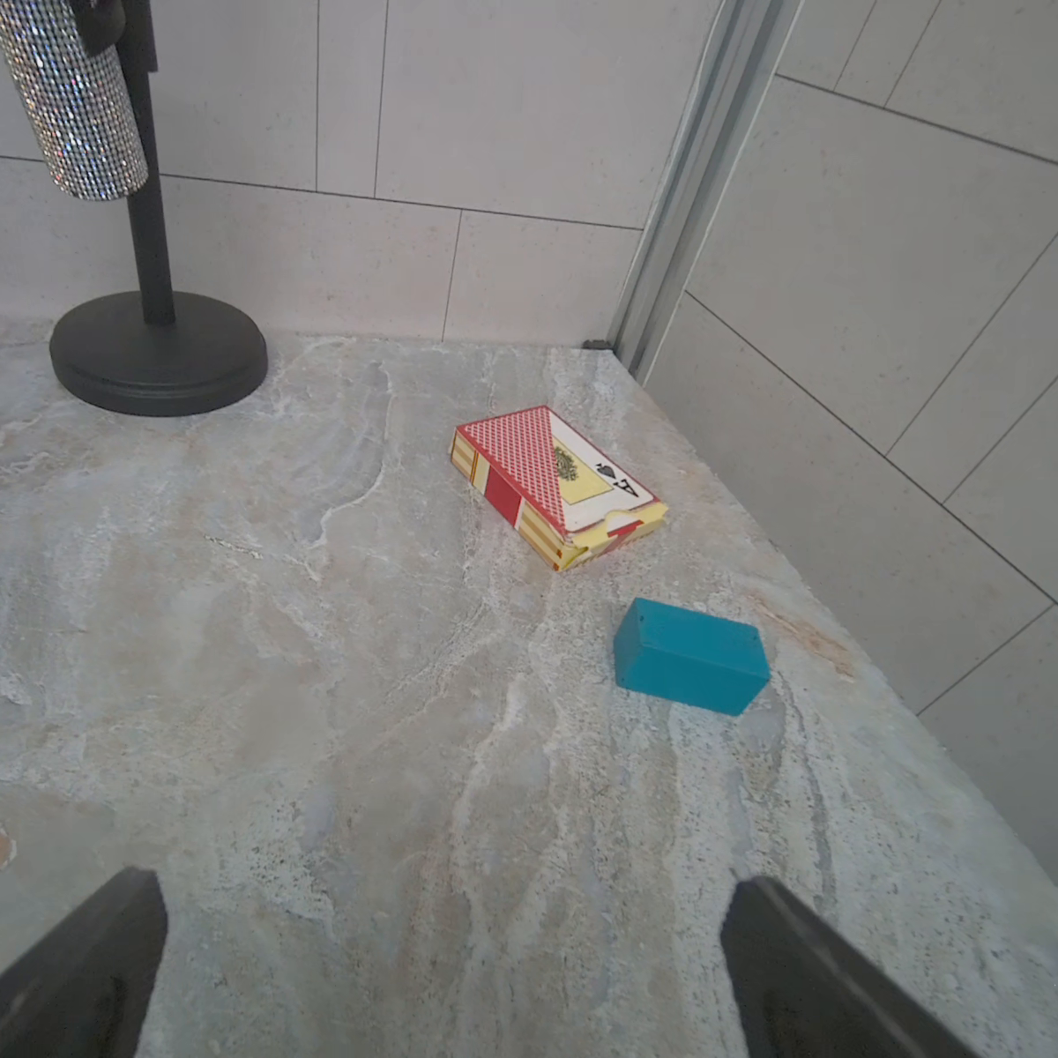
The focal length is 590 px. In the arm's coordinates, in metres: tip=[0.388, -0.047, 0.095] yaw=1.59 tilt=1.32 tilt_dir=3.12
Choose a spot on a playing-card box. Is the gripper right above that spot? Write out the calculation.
Playing-card box: at (556, 485)
Where the gripper would land: (407, 1034)
Gap right in the picture: about 0.064 m
Gap up in the picture: about 0.214 m
Picture right, in the arm's axes = (cos(yaw), sin(yaw)) = (cos(1.59), sin(1.59)) = (-0.019, 1.000)
Picture up, in the arm's axes = (-sin(yaw), cos(yaw)) = (-1.000, -0.019)
Move = gap right * picture right + gap up * picture up = 0.064 * (-0.019, 1.000) + 0.214 * (-1.000, -0.019) = (-0.215, 0.060) m
Target = tip + move = (0.388, -0.047) + (-0.215, 0.060) = (0.173, 0.013) m
Distance to move = sqrt((-0.215)^2 + 0.060^2) = 0.223 m
Lined up (within 0.02 m)? 0.223 >= 0.02, so no
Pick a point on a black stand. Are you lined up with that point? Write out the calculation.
Black stand: at (156, 352)
Where the gripper would land: (407, 1034)
Gap right in the picture: about -0.163 m
Gap up in the picture: about 0.284 m
Picture right, in the arm's axes = (cos(yaw), sin(yaw)) = (cos(1.59), sin(1.59)) = (-0.019, 1.000)
Picture up, in the arm's axes = (-sin(yaw), cos(yaw)) = (-1.000, -0.019)
Move = gap right * picture right + gap up * picture up = -0.163 * (-0.019, 1.000) + 0.284 * (-1.000, -0.019) = (-0.281, -0.168) m
Target = tip + move = (0.388, -0.047) + (-0.281, -0.168) = (0.107, -0.215) m
Distance to move = sqrt((-0.281)^2 + (-0.168)^2) = 0.327 m
Lined up (within 0.02 m)? 0.327 >= 0.02, so no
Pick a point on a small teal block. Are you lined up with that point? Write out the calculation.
Small teal block: at (690, 655)
Where the gripper would land: (407, 1034)
Gap right in the picture: about 0.104 m
Gap up in the picture: about 0.111 m
Picture right, in the arm's axes = (cos(yaw), sin(yaw)) = (cos(1.59), sin(1.59)) = (-0.019, 1.000)
Picture up, in the arm's axes = (-sin(yaw), cos(yaw)) = (-1.000, -0.019)
Move = gap right * picture right + gap up * picture up = 0.104 * (-0.019, 1.000) + 0.111 * (-1.000, -0.019) = (-0.113, 0.102) m
Target = tip + move = (0.388, -0.047) + (-0.113, 0.102) = (0.275, 0.055) m
Distance to move = sqrt((-0.113)^2 + 0.102^2) = 0.152 m
Lined up (within 0.02 m)? 0.152 >= 0.02, so no
